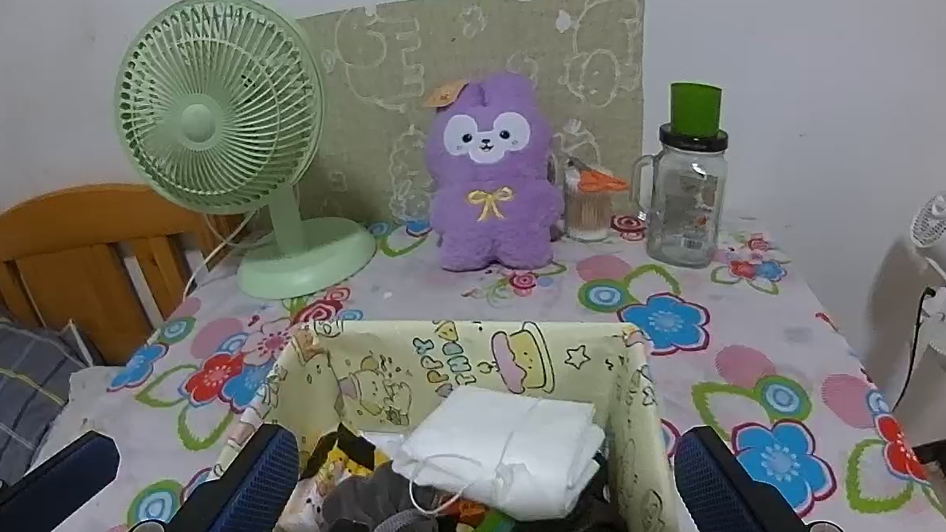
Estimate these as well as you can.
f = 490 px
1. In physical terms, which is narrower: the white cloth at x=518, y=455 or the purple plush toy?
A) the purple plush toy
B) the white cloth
B
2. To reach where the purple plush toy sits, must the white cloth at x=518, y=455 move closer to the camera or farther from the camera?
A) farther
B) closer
A
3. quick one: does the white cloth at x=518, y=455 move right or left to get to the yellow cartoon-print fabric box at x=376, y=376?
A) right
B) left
B
